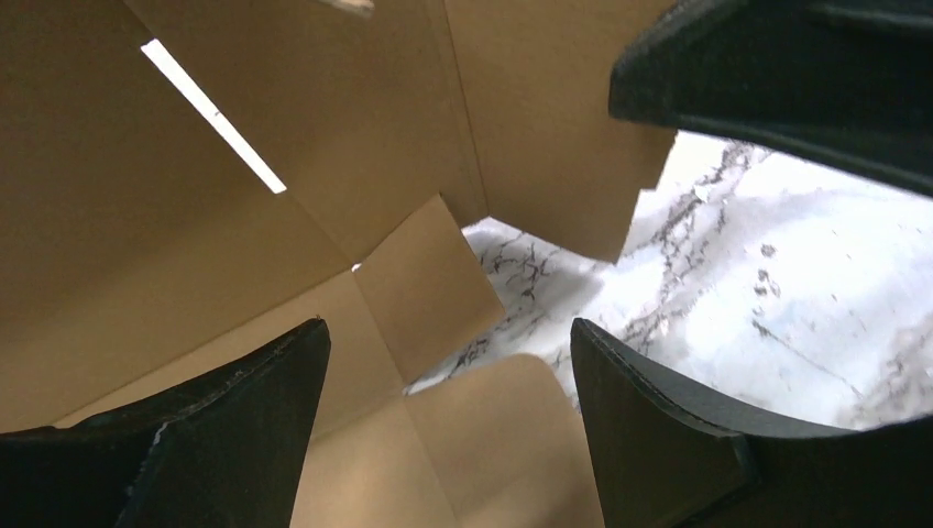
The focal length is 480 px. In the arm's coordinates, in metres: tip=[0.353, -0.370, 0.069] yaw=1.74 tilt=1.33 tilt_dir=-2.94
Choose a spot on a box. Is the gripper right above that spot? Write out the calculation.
Box: at (419, 114)
Going straight down, the gripper lands at: (465, 369)
Gap right in the image ≈ -0.007 m
Gap up in the image ≈ 0.065 m
Image right, in the arm's axes = (cos(yaw), sin(yaw)) = (cos(1.74), sin(1.74)) = (-0.168, 0.986)
Image up, in the arm's axes = (-sin(yaw), cos(yaw)) = (-0.986, -0.168)
Move = gap right × image right + gap up × image up = -0.007 × (-0.168, 0.986) + 0.065 × (-0.986, -0.168) = (-0.063, -0.018) m
Goal = tip + move = (0.353, -0.370) + (-0.063, -0.018) = (0.290, -0.388) m
Length of the move = √((-0.063)² + (-0.018)²) = 0.066 m
Lined up (within 0.02 m)? 0.066 ≥ 0.02, so no
